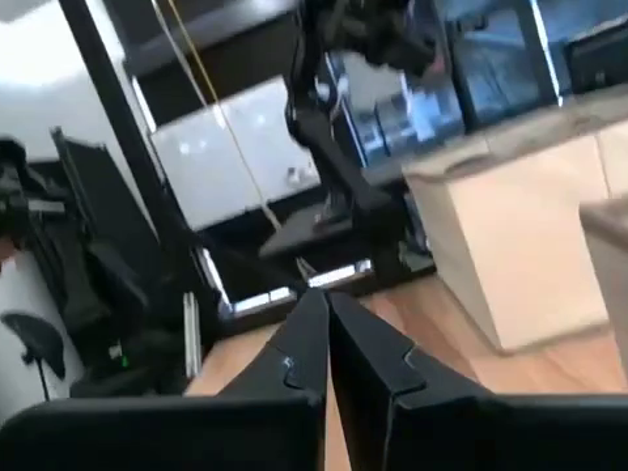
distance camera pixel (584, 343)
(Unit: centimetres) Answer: It's 43.3cm away.
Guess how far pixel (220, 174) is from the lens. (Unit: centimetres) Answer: Its depth is about 349.1cm.
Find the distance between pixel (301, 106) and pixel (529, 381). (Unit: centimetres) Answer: Somewhere around 62.8cm.
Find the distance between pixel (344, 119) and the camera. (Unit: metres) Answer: Maybe 3.427m.
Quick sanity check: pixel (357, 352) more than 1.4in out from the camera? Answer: Yes.
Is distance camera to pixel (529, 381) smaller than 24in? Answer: Yes.
